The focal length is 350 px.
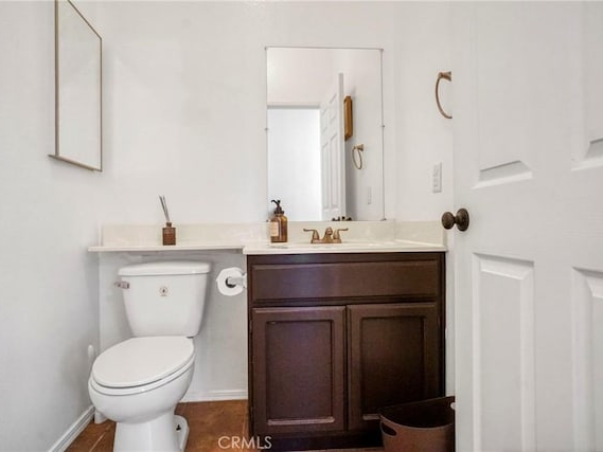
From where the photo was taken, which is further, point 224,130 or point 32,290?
point 224,130

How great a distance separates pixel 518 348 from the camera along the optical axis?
2.37 feet

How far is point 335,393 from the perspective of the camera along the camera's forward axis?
4.38 feet

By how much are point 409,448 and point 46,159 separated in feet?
5.40

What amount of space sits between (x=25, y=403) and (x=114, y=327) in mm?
596

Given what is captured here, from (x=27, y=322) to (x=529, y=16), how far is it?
5.41 ft

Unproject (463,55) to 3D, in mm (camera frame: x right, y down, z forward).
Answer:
(406, -428, 890)

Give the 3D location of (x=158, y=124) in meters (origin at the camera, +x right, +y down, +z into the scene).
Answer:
(-0.74, -0.52, 1.78)

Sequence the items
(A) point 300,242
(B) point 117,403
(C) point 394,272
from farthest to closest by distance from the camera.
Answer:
(A) point 300,242 → (C) point 394,272 → (B) point 117,403

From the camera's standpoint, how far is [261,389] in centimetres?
130

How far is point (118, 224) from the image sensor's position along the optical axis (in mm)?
1751

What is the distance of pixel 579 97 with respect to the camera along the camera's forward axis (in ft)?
1.90

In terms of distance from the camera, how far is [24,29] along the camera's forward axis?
47.3 inches

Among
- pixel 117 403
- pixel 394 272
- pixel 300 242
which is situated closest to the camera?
pixel 117 403

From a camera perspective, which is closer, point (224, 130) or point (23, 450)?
point (23, 450)

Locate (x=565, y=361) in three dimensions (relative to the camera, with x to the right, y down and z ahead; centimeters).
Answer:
(45, 23, 61)

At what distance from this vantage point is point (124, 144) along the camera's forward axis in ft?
5.79

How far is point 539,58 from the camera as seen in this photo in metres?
0.66

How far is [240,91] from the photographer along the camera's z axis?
1827 mm

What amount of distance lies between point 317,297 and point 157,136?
1178 mm

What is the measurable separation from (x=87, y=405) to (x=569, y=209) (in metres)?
1.97

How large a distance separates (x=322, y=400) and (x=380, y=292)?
1.53ft

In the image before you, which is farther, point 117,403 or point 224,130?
point 224,130
